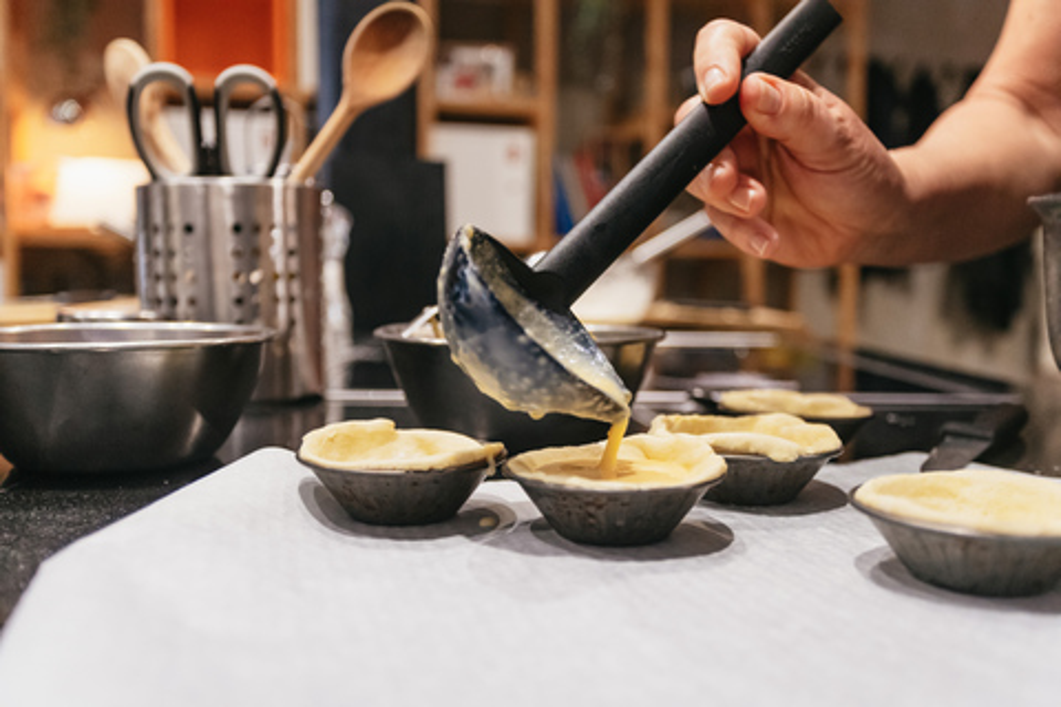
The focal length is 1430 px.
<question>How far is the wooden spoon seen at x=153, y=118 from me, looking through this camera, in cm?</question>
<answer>I'd say 92 centimeters.</answer>
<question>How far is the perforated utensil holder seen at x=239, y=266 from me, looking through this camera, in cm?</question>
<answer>I'd say 83 centimeters.</answer>
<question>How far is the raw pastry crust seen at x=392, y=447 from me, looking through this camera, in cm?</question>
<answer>I'd say 64 centimeters.</answer>
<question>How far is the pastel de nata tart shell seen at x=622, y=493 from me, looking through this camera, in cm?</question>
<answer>I'd say 56 centimeters.</answer>
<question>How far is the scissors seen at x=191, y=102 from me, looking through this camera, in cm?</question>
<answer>I'd say 80 centimeters.</answer>
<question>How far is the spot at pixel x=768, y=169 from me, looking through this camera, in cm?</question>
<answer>I'd say 86 centimeters.</answer>
